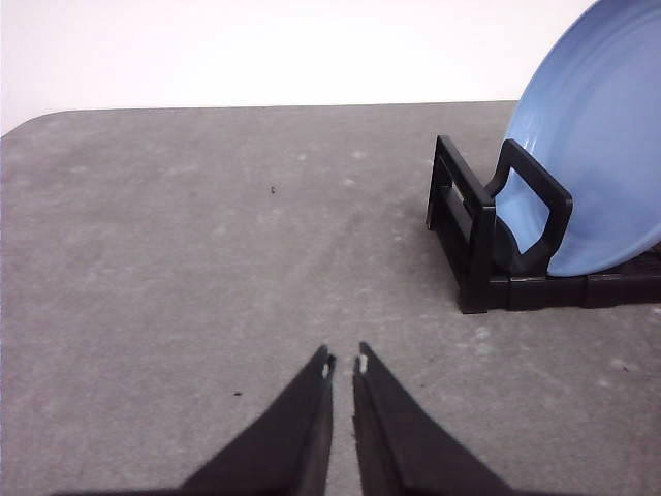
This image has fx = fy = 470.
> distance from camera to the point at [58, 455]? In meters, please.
That's 0.226 meters.
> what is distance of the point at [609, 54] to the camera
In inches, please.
13.6 inches.
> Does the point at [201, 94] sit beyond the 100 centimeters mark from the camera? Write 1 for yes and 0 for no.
0
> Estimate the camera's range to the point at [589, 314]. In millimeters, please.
About 311 millimeters from the camera.
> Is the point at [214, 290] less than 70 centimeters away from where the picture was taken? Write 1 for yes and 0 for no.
1
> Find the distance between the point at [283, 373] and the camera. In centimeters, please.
That's 26.8 centimeters.
